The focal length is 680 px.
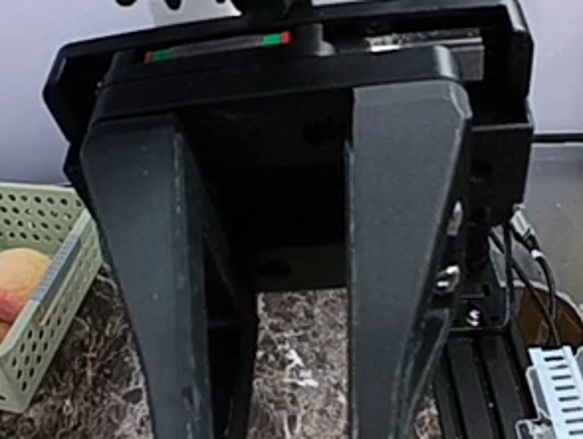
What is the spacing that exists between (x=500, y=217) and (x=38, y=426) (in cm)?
46.0

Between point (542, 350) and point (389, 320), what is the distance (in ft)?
1.625

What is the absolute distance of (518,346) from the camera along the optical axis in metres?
0.551

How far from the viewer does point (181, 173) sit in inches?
4.61

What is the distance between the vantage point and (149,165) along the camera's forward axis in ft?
0.384

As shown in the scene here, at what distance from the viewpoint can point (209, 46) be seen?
129 millimetres

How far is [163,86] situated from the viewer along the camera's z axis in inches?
4.88

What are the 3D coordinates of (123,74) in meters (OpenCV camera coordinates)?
(-0.033, -0.028, 0.128)

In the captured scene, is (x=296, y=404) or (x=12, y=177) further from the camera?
(x=12, y=177)

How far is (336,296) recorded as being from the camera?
609 mm

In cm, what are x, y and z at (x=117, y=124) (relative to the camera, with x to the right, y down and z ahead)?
(-3.2, -1.8, 12.2)

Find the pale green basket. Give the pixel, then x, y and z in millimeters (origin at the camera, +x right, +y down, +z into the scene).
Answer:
(40, 356), at (-208, 113, 530)

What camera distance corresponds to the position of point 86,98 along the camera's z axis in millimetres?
140

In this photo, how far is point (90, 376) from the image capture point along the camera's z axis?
0.543m

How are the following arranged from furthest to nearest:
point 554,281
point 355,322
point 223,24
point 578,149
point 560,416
point 578,149 → point 554,281 → point 560,416 → point 223,24 → point 355,322

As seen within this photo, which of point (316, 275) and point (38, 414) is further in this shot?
point (38, 414)

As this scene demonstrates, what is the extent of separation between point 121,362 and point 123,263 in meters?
0.471

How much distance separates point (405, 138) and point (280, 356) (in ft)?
1.525
